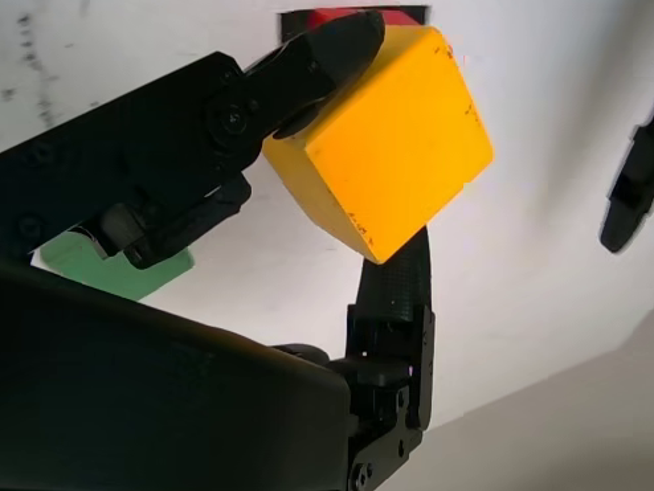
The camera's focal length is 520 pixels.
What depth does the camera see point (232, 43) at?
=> approx. 0.23 m
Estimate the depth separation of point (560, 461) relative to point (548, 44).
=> approx. 0.60 m
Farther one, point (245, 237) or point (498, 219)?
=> point (498, 219)
